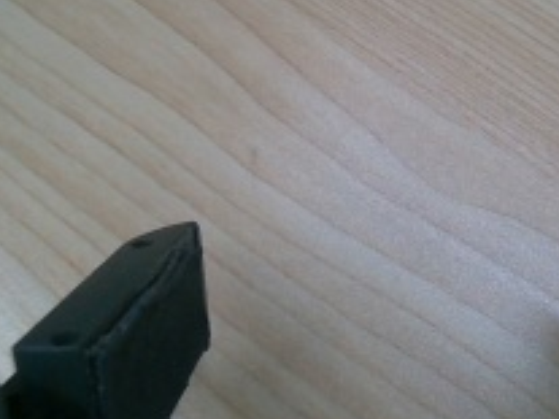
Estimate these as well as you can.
Measured from the camera, point (85, 177) is 13.4 cm away.
Point (52, 390) is at a depth of 6.5 cm.
The camera's distance to point (106, 50) comes out to 14.9 cm.
Looking through the camera, point (476, 55) is about 14.0 cm away.
